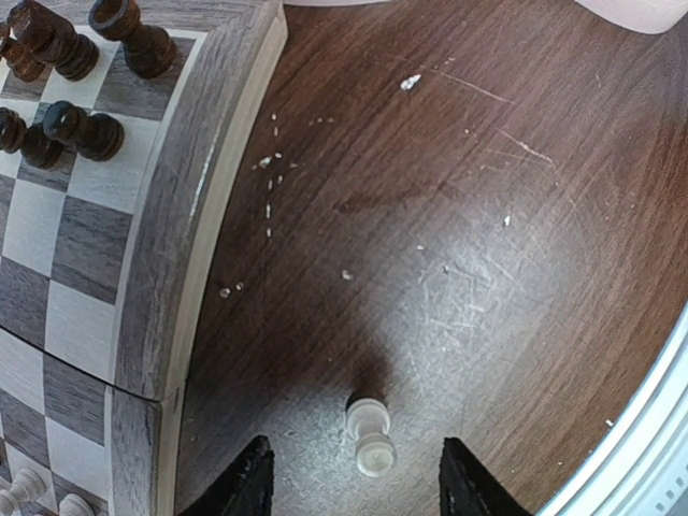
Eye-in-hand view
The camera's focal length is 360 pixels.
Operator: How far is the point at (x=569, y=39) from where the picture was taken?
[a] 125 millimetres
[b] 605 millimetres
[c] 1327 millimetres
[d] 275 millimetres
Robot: [a]
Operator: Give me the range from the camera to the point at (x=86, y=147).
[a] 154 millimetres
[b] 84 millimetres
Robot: [b]
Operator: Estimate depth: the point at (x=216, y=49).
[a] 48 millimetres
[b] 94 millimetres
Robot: [b]
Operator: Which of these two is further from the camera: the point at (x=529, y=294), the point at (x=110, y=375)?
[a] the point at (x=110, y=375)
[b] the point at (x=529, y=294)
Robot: [b]
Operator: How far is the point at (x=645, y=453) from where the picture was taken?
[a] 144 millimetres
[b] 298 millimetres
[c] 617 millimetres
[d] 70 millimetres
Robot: [a]
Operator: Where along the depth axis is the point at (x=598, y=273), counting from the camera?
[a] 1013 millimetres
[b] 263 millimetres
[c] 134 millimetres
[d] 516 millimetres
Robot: [c]
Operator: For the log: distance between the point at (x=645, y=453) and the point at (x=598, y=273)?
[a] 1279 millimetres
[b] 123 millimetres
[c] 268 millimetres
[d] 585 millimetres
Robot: [b]
